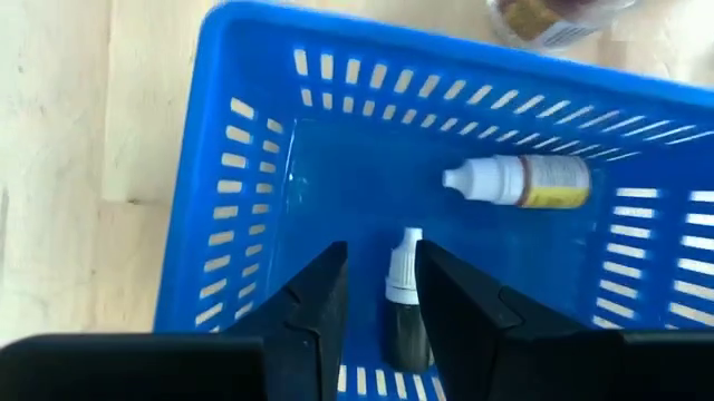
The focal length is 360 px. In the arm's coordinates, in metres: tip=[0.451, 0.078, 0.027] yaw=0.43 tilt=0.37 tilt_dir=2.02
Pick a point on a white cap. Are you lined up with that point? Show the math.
White cap: at (406, 295)
Spot straight below the gripper: (383, 249)
Offset right in the picture ≈ 0.007 m
Offset up in the picture ≈ -0.014 m
Picture right, in the arm's axes = (cos(yaw), sin(yaw)) = (cos(0.43), sin(0.43)) = (0.909, 0.417)
Picture up, in the arm's axes = (-sin(yaw), cos(yaw)) = (-0.417, 0.909)
Move = offset right × picture right + offset up × picture up = 0.007 × (0.909, 0.417) + (-0.014) × (-0.417, 0.909) = (0.012, -0.010) m
New position = tip + move = (0.451, 0.078) + (0.012, -0.010) = (0.463, 0.068) m
Length of the move = √(0.012² + (-0.010)²) = 0.016 m
Lined up (within 0.02 m)? 0.016 < 0.02, so yes
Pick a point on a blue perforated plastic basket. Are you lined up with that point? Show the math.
Blue perforated plastic basket: at (241, 167)
Spot straight below the gripper: (383, 249)
Offset right in the picture ≈ -0.043 m
Offset up in the picture ≈ 0.028 m
Picture right, in the arm's axes = (cos(yaw), sin(yaw)) = (cos(0.43), sin(0.43)) = (0.909, 0.417)
Picture up, in the arm's axes = (-sin(yaw), cos(yaw)) = (-0.417, 0.909)
Move = offset right × picture right + offset up × picture up = -0.043 × (0.909, 0.417) + 0.028 × (-0.417, 0.909) = (-0.051, 0.008) m
New position = tip + move = (0.451, 0.078) + (-0.051, 0.008) = (0.400, 0.086) m
Length of the move = √((-0.051)² + 0.008²) = 0.052 m
Lined up (within 0.02 m)? 0.052 ≥ 0.02, so no
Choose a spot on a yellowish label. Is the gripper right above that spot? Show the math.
Yellowish label: at (556, 193)
Spot straight below the gripper: (383, 249)
Offset right in the picture ≈ 0.058 m
Offset up in the picture ≈ 0.021 m
Picture right, in the arm's axes = (cos(yaw), sin(yaw)) = (cos(0.43), sin(0.43)) = (0.909, 0.417)
Picture up, in the arm's axes = (-sin(yaw), cos(yaw)) = (-0.417, 0.909)
Move = offset right × picture right + offset up × picture up = 0.058 × (0.909, 0.417) + 0.021 × (-0.417, 0.909) = (0.044, 0.043) m
New position = tip + move = (0.451, 0.078) + (0.044, 0.043) = (0.495, 0.121) m
Length of the move = √(0.044² + 0.043²) = 0.062 m
Lined up (within 0.02 m)? 0.062 ≥ 0.02, so no
